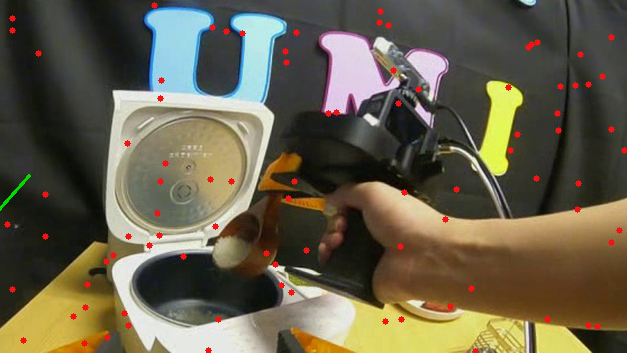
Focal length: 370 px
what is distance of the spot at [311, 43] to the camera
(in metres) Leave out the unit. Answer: 0.818
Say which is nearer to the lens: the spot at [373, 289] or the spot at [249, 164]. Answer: spot at [373, 289]
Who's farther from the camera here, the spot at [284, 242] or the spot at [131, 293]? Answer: spot at [284, 242]
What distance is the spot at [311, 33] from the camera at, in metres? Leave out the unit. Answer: 0.813
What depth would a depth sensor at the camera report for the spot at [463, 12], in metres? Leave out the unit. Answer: 0.856
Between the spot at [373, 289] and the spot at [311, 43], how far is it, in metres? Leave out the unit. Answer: 0.727
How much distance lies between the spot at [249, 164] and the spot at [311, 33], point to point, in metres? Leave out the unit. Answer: 0.465
